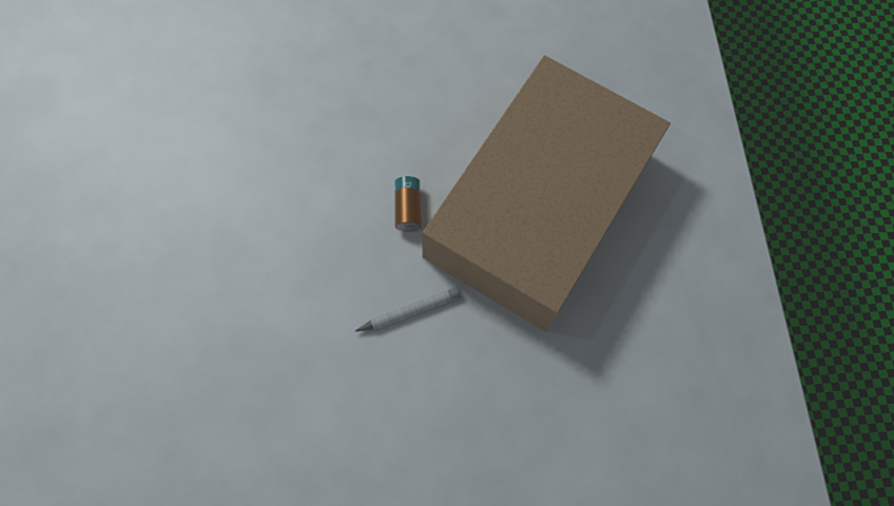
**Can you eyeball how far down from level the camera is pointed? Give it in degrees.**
70°

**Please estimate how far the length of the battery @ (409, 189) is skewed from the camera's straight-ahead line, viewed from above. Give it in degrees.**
6°

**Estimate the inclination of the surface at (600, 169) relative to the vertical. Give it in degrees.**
90°

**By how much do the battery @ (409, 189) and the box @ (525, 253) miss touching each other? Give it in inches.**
0.7 in

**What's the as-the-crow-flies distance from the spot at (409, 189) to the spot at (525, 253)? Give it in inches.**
5.6 in

